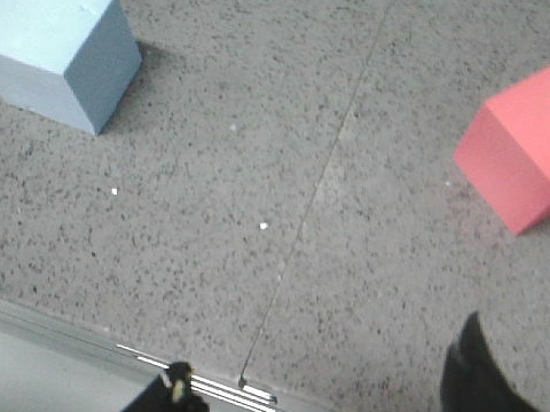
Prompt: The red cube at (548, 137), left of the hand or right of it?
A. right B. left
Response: A. right

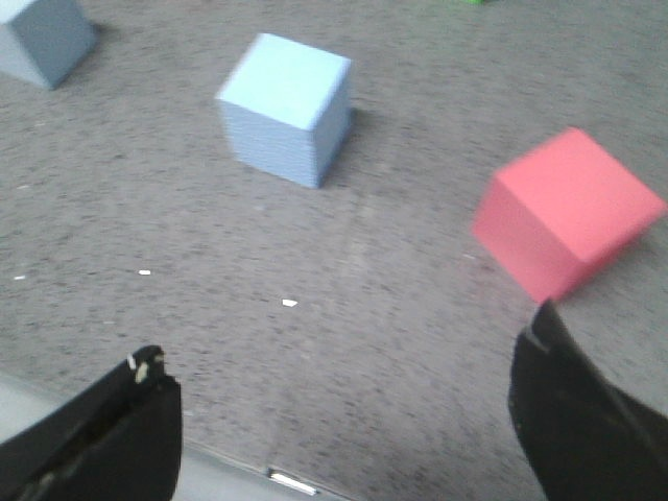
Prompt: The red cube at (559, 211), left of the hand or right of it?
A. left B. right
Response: B. right

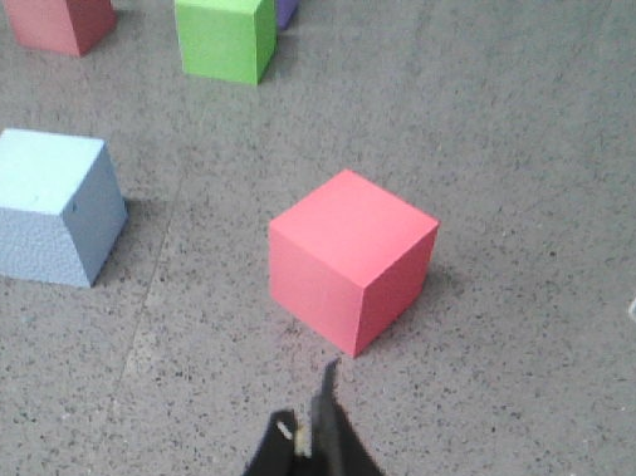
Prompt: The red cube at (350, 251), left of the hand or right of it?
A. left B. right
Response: B. right

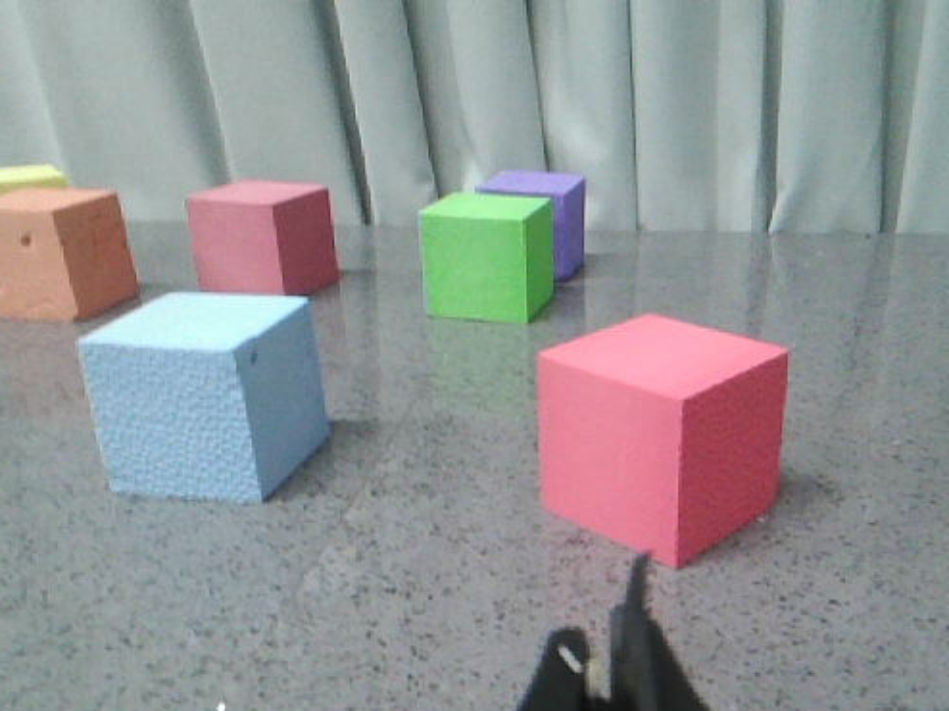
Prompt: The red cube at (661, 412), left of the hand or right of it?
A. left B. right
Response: B. right

